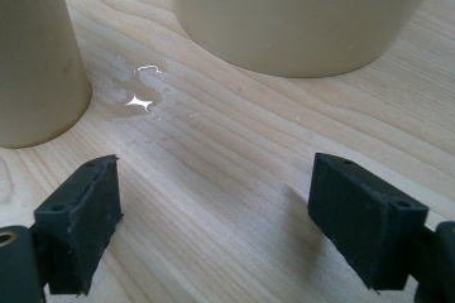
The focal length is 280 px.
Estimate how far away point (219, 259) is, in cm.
9.5
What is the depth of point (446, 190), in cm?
10.8
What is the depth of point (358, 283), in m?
0.09
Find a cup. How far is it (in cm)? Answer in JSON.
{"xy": [290, 38], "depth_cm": 12.0}
